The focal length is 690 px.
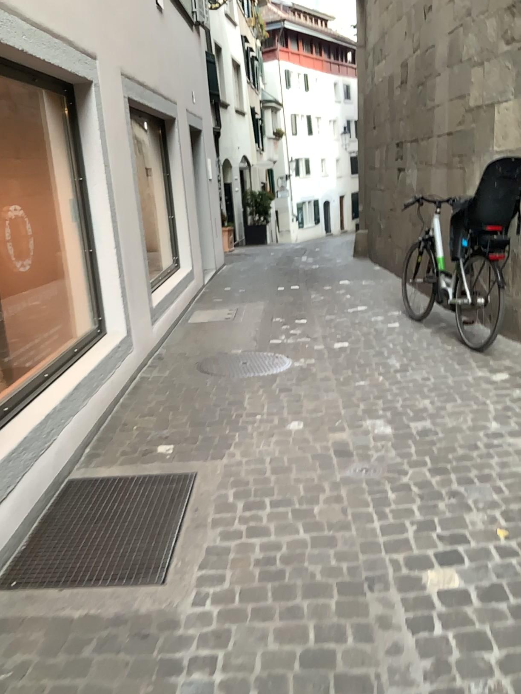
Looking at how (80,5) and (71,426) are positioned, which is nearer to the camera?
(71,426)

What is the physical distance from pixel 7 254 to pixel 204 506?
5.24 ft

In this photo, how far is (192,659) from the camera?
6.94 feet

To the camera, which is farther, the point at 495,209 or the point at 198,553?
the point at 495,209

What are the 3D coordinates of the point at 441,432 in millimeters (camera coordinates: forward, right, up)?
(3595, 943, -448)

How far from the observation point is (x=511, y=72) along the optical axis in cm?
485

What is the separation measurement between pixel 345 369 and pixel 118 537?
2.45m

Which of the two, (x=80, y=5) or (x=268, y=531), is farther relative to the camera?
(x=80, y=5)

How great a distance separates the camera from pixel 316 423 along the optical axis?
3.94 m

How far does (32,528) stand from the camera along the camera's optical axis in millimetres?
2948

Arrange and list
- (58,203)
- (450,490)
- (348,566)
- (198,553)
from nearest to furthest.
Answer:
(348,566) → (198,553) → (450,490) → (58,203)

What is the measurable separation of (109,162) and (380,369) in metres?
2.34

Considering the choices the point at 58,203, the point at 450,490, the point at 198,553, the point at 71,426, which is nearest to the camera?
the point at 198,553

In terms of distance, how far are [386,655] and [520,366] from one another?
2.87 m

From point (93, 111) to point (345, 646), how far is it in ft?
12.1

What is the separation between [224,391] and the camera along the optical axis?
4608 millimetres

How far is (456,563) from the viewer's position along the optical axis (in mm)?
2457

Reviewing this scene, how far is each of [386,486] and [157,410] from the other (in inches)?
69.5

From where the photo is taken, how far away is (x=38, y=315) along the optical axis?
149 inches

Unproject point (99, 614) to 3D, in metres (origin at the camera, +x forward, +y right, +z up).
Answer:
(2.36, -0.55, -0.92)

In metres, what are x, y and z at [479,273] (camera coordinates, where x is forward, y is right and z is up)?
(4.84, 1.55, 0.52)

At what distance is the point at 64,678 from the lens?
208 cm

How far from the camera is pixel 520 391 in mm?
4028
